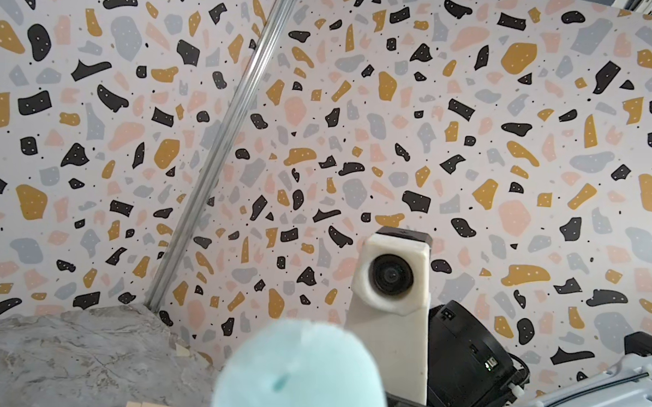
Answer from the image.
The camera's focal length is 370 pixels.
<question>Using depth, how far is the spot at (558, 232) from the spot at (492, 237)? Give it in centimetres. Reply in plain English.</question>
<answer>Close to 10.7 cm.</answer>
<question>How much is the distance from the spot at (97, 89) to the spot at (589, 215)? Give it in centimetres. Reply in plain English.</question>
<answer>Around 84.9 cm, point to point.</answer>
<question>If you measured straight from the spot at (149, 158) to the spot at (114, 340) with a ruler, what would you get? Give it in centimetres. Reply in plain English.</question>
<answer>I get 32.9 cm.</answer>
